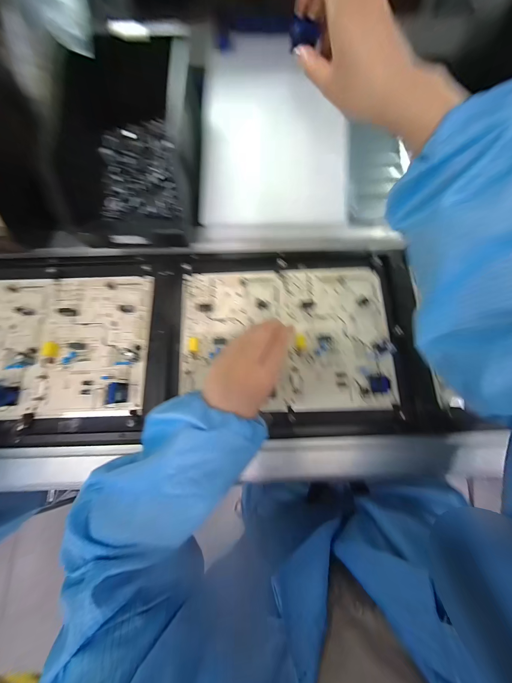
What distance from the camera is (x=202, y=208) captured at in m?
0.34

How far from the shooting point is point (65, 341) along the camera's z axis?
325 mm

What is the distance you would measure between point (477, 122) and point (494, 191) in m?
0.05

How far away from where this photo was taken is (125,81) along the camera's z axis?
36.1cm

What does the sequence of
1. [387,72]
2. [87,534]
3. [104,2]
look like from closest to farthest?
1. [387,72]
2. [87,534]
3. [104,2]

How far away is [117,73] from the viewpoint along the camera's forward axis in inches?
13.81

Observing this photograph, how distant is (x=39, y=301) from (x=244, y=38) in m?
0.49

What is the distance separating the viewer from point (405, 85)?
7.55 inches

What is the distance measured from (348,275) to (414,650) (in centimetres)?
35.4

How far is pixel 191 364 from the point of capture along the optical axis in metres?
0.32

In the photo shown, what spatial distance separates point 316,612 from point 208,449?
0.466ft

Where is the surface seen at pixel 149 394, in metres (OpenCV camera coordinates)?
(-0.142, 0.071, 0.312)

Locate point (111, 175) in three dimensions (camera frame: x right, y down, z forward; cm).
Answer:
(-21.5, -24.7, 34.5)

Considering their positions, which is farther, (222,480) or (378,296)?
(378,296)

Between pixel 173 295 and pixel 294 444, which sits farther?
pixel 294 444

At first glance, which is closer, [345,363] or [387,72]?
[387,72]

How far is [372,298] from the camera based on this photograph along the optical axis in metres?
0.34

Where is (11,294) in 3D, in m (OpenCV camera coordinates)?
(-0.361, -0.070, 0.344)

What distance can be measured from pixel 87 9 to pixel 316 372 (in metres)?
0.49

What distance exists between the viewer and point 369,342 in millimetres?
323

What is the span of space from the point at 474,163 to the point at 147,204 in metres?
0.39

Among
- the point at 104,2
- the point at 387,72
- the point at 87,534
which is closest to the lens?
the point at 387,72

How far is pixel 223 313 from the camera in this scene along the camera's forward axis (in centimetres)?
33.7
